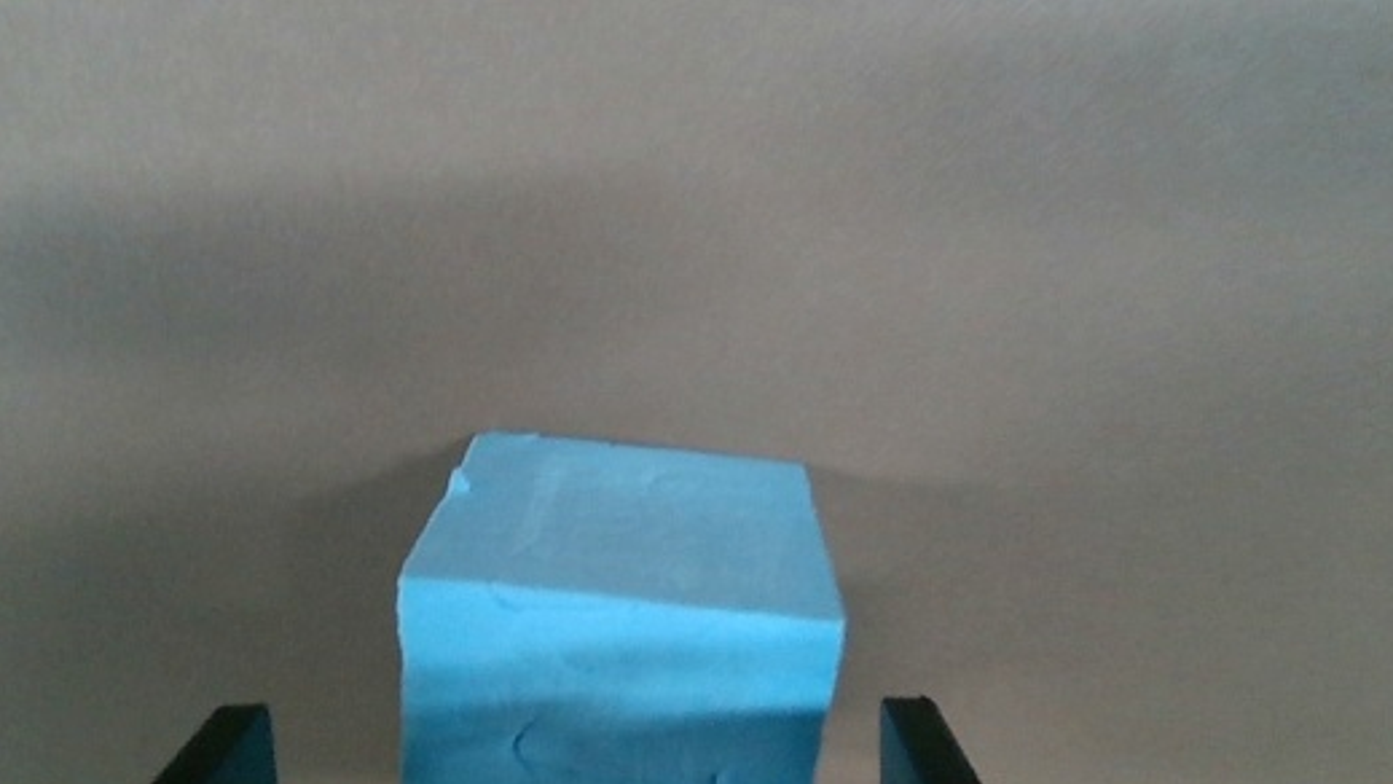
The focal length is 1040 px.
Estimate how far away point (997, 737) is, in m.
0.209
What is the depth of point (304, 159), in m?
0.184
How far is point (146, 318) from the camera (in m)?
0.193
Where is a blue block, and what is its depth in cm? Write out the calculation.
Pixel: (621, 616)
Endpoints: (403, 679), (822, 723)
Span in the image = √((822 − 403)² + (723 − 679)²) = 421 px
Actual span ≈ 5.7 cm
Distance = focal length × actual span / span in the image = 1040 × 5.7 / 421 = 14.1 cm
